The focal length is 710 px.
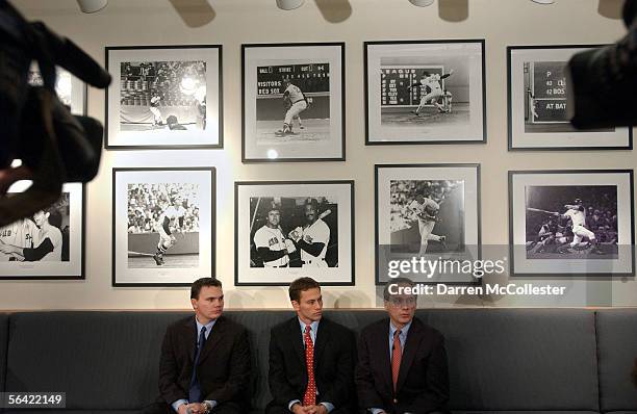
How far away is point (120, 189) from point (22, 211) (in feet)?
11.9

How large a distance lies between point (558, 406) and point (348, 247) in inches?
63.1

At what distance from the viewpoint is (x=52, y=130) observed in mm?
1186

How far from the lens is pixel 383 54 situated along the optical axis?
15.3 feet

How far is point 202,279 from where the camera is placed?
424 cm

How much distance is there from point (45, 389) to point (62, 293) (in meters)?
0.65

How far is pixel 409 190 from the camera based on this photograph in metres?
4.62

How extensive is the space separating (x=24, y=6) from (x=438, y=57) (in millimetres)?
2866

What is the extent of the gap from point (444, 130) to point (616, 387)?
1.89 m

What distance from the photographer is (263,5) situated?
475 centimetres

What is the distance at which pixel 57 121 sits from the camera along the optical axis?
1208 mm

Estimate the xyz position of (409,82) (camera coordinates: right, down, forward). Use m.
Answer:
(0.60, -0.82, 4.64)

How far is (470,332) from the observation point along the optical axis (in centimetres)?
429

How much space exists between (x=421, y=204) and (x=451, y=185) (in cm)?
23

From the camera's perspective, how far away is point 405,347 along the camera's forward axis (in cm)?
402

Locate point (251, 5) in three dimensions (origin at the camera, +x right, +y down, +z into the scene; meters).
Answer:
(-0.45, -1.36, 4.76)

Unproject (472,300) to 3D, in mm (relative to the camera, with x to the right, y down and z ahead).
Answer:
(999, 606, 4602)

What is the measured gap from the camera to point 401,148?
4.64 meters
